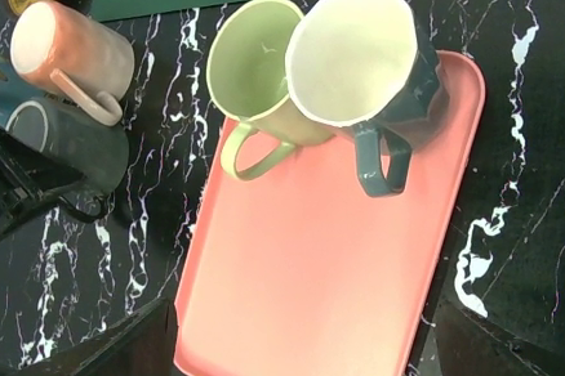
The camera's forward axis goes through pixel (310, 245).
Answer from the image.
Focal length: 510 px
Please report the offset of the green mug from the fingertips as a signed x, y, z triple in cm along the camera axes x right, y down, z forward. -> (-4.7, -16.1, 23.3)
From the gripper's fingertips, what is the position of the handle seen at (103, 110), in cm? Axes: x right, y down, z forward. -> (-20.9, -15.7, 36.2)
